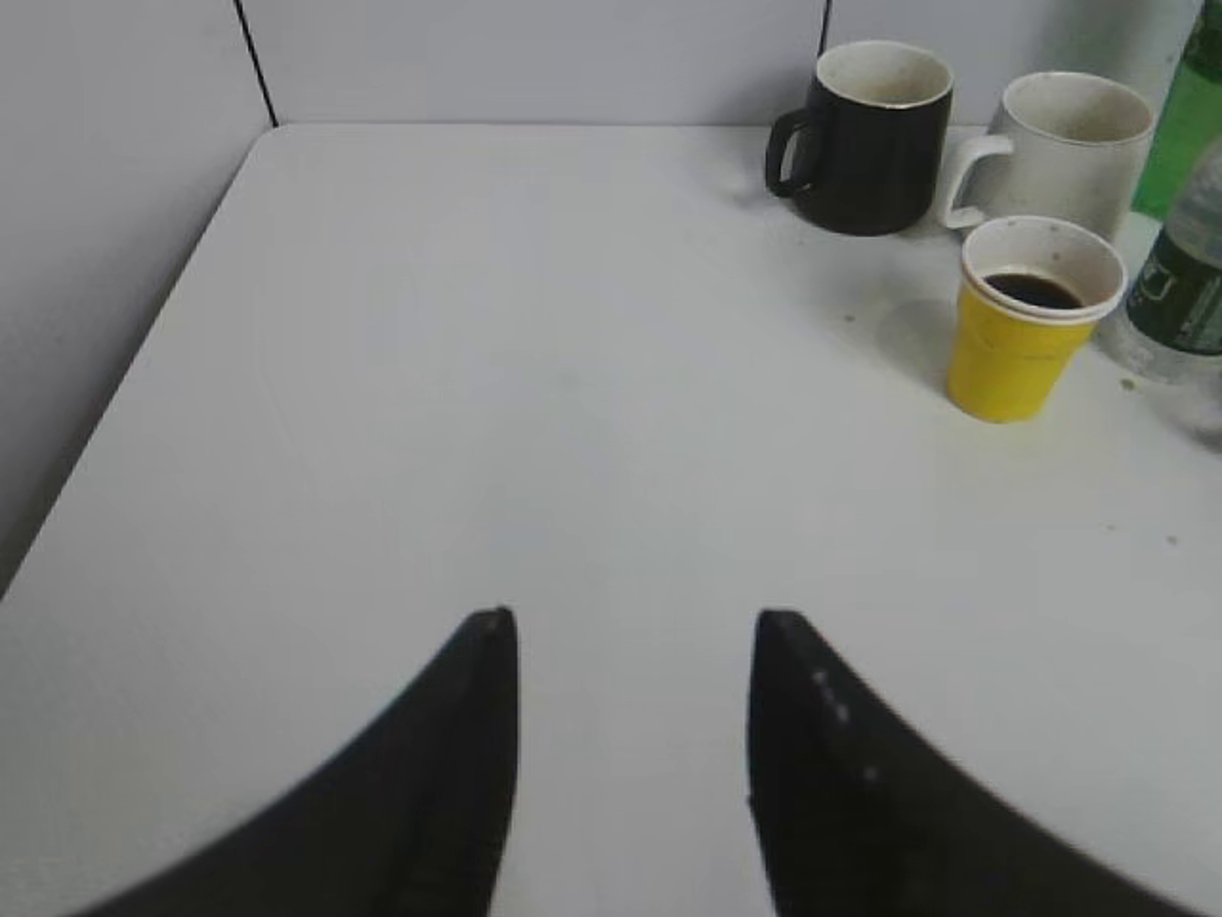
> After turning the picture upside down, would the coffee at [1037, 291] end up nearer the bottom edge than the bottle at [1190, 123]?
No
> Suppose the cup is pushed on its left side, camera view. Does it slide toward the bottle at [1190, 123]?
Yes
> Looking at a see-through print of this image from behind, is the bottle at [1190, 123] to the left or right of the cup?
Left
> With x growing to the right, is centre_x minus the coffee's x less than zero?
Yes
